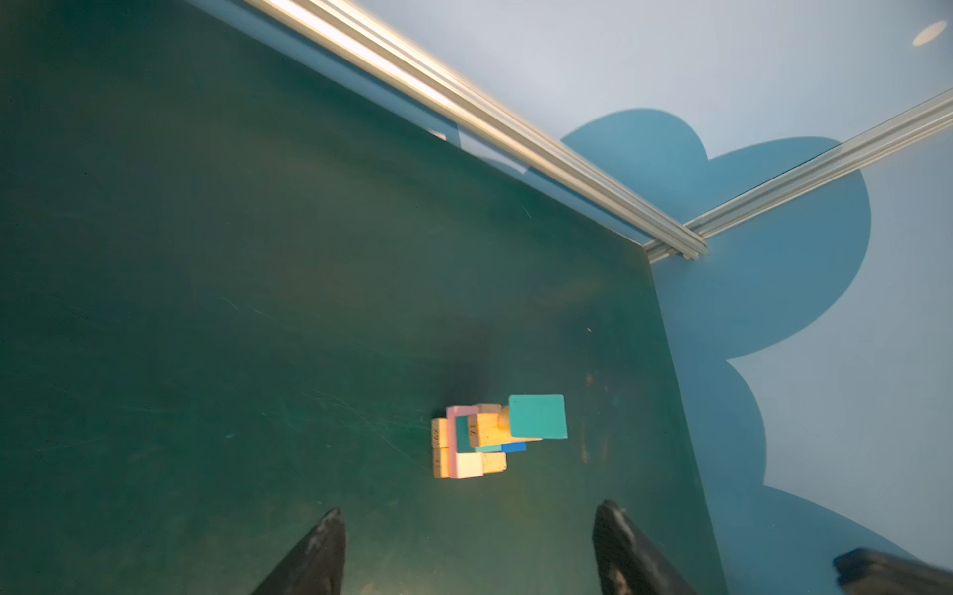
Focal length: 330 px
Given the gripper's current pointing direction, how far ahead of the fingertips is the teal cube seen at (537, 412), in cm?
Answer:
13.3 centimetres
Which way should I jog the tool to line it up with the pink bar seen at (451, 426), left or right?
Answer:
left
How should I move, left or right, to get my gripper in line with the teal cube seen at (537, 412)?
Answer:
right
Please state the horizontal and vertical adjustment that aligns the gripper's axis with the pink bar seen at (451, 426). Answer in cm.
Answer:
1.5 centimetres left and 12.9 centimetres down
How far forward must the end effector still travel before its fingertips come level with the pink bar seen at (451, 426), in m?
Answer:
0.175 metres
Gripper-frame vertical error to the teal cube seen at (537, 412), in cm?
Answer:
7.8 centimetres down
